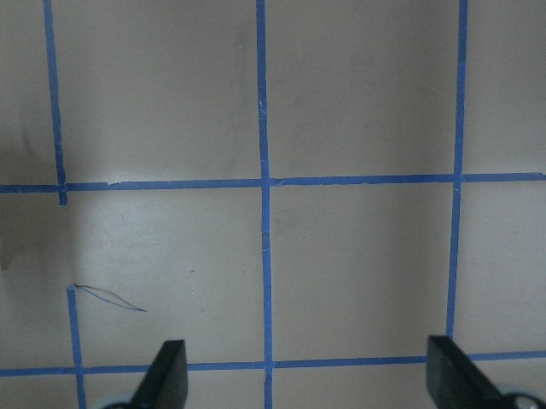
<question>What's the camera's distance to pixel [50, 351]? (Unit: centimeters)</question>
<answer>Seen from the camera, pixel [50, 351] lies at a depth of 51.1 centimeters.</answer>
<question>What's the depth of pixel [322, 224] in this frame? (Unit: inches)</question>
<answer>In this image, the depth of pixel [322, 224] is roughly 19.5 inches.</answer>
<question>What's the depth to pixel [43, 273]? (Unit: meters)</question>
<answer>In camera coordinates, pixel [43, 273] has a depth of 0.496 meters.</answer>
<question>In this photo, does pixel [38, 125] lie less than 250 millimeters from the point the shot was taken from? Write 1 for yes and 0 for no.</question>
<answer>0</answer>
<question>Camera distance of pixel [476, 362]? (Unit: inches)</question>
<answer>From the lens, pixel [476, 362] is about 20.8 inches away.</answer>
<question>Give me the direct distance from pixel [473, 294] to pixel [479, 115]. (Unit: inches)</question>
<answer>The estimated distance from pixel [479, 115] to pixel [473, 294] is 9.0 inches.</answer>
